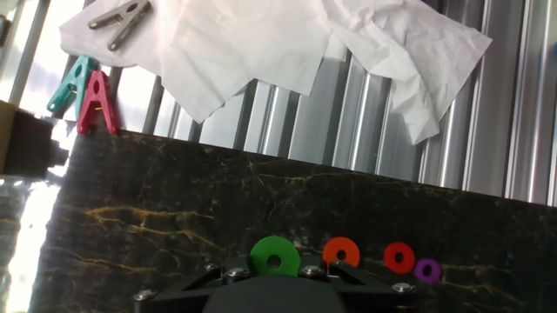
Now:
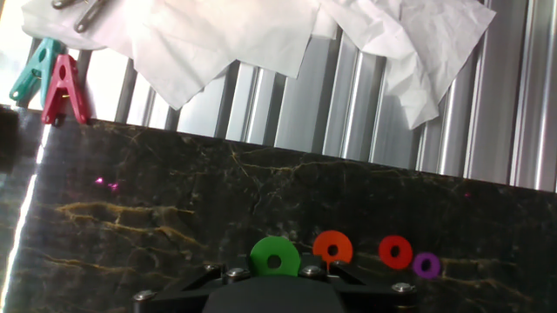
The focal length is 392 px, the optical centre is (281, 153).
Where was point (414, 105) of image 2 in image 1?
[417, 123]
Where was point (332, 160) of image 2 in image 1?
[341, 171]
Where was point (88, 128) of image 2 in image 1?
[117, 138]
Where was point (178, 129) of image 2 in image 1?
[200, 141]
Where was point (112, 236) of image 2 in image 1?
[138, 239]
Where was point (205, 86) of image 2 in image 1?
[226, 102]
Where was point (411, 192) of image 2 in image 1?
[413, 203]
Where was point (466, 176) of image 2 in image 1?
[464, 189]
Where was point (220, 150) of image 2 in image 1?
[238, 161]
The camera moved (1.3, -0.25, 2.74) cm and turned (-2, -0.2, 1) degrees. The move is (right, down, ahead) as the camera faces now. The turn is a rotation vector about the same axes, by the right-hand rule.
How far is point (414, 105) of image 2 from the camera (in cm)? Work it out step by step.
In image 1: (417, 123)
Lens distortion: small
Without the rotation = (417, 123) rotated by (2, 0.2, -1) degrees = (418, 107)
Shift in x = 418 - 414 = 4 px, too small to triangulate
Depth ≈ 31.9 cm
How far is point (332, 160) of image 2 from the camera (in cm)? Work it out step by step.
In image 1: (341, 171)
Lens distortion: small
Without the rotation = (341, 171) rotated by (2, 0.2, -1) degrees = (343, 156)
Shift in x = 343 - 332 = 11 px
Pixels from centre = 343 - 281 = 62 px
Depth = (focal length * move right - pixels from centre * move ahead) / shift = (392 * 1.3 - 62 * 2.74) / 11 = (509.6 - 169.88) / 11 = 339.72 / 11 = 30.9 cm
